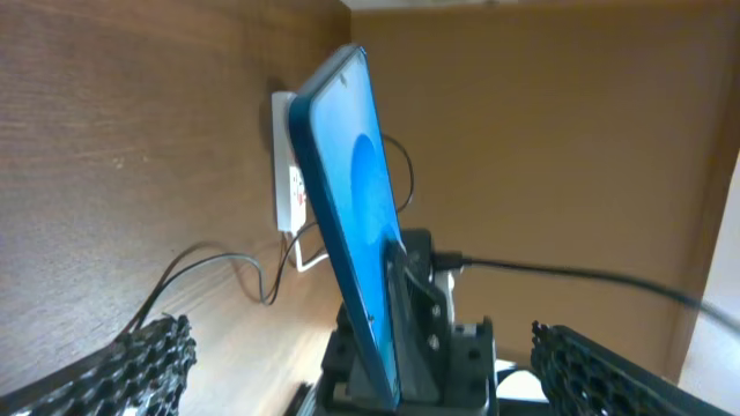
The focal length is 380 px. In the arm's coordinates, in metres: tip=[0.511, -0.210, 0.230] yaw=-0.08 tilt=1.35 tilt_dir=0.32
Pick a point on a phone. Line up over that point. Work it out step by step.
Phone: pixel (349, 208)
Where the gripper would land: left of the picture
Gap right in the picture ≈ 0.026 m
Gap up in the picture ≈ 0.032 m
Picture right, in the arm's axes = (cos(yaw), sin(yaw)) = (cos(-0.08), sin(-0.08)) = (0.997, -0.080)
Picture up, in the arm's axes = (-sin(yaw), cos(yaw)) = (0.080, 0.997)
Move = gap right * picture right + gap up * picture up = 0.026 * (0.997, -0.080) + 0.032 * (0.080, 0.997) = (0.028, 0.030) m
New position = tip + move = (0.511, -0.210) + (0.028, 0.030) = (0.539, -0.180) m
Length of the move = sqrt(0.028^2 + 0.030^2) = 0.041 m
Already lined up (within 0.02 m)? 0.041 >= 0.02, so no
